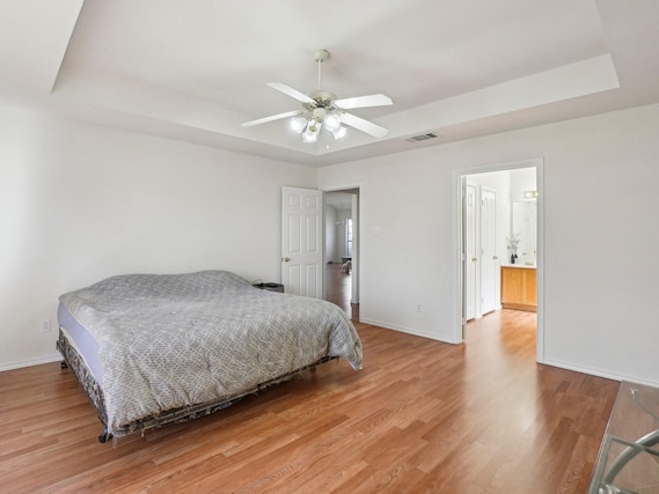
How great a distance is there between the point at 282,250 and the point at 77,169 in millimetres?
2649

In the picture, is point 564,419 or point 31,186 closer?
point 564,419

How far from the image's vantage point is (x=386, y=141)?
421 cm

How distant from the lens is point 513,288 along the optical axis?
617cm

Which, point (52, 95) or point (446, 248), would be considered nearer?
point (52, 95)

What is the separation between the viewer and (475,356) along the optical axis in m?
3.77

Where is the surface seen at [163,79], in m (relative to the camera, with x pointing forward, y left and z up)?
(3.09, 1.48, 1.50)

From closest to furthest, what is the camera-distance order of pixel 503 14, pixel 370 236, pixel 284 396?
pixel 503 14, pixel 284 396, pixel 370 236

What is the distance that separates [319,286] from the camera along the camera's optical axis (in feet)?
18.6

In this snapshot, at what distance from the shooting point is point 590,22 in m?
2.32

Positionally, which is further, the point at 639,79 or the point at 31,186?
the point at 31,186

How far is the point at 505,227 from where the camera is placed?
6.41m

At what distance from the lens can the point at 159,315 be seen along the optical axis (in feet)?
8.66

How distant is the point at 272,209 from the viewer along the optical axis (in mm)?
5112

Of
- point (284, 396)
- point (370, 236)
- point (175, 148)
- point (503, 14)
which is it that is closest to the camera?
point (503, 14)

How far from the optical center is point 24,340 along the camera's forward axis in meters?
3.21

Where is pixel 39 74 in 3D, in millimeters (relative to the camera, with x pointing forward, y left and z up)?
(2491, 2116, 1259)

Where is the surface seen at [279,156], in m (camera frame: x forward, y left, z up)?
(4.93, 0.71, 1.27)

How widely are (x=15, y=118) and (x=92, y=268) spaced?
1531 mm

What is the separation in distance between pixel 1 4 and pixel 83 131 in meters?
1.90

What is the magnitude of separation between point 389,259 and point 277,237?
5.42ft

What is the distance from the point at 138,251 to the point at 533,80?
421 centimetres

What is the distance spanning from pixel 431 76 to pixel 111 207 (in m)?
3.42
